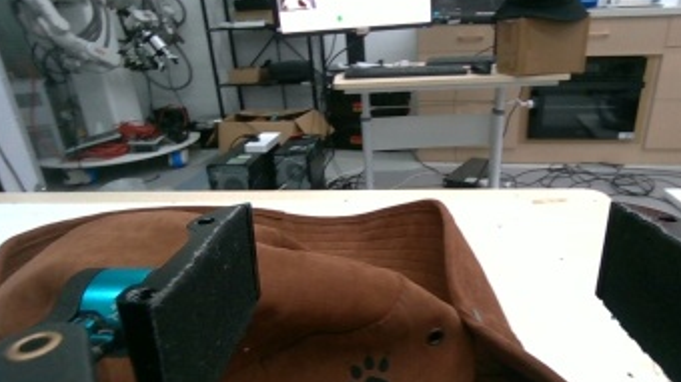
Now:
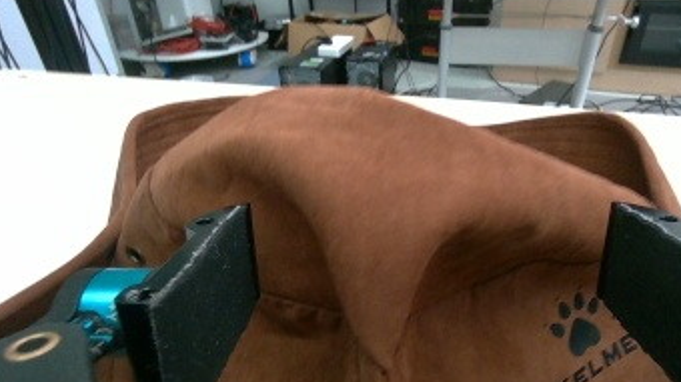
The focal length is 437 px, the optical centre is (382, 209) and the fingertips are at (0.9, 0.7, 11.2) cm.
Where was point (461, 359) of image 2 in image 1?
out of view
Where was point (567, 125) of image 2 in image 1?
[413, 210]
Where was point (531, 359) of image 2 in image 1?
out of view
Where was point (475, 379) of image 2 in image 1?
out of view
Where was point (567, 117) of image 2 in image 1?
[411, 204]
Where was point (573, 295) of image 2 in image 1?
[363, 358]
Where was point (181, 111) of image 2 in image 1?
[58, 230]
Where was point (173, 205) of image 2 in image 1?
[2, 322]
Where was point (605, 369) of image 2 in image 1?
out of view
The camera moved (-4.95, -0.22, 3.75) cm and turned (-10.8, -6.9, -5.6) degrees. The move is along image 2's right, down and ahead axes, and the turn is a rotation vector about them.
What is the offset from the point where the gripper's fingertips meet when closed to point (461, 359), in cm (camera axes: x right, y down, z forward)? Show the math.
In image 1: out of view, so can't triangulate
Depth by eye ≈ 11.8 cm
Right of the camera = (x − centre x) × depth ÷ focal length = (461 − 382) × 11.8 ÷ 437 = 2.1 cm
Down from the camera = (y − centre y) × depth ÷ focal length = (359 − 209) × 11.8 ÷ 437 = 4.1 cm
Offset = (right, down, depth) − fingertips = (2.1, 4.1, 11.8) − (0.9, 0.7, 11.2) = (1.2, 3.4, 0.6) cm
Between the fingers? no
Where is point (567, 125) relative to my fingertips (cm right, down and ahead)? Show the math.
In image 1: (413, 210)
Lens distortion: small
Without the rotation = (413, 210) rotated by (10.8, 6.9, 5.6) degrees = (472, 132)
Disparity in x = 472 − 567 = -95 px
Pixels from centre = 472 − 382 = 90 px
Depth = (focal length × move right − pixels from centre × move ahead) ÷ disparity = (437 × (-4.95) − 90 × 3.75) ÷ (-95) = (-2163.15 − 337.5) ÷ (-95) = -2500.65 ÷ (-95) = 26.3 cm
Right of the camera = (x − centre x) × depth ÷ focal length = (567 − 382) × 26.3 ÷ 437 = 11.1 cm
Down from the camera = (y − centre y) × depth ÷ focal length = (125 − 209) × 26.3 ÷ 437 = -5.1 cm
Offset = (right, down, depth) − fingertips = (11.1, -5.1, 26.3) − (0.9, 0.7, 11.2) = (10.2, -5.8, 15.1) cm
Between the fingers? no
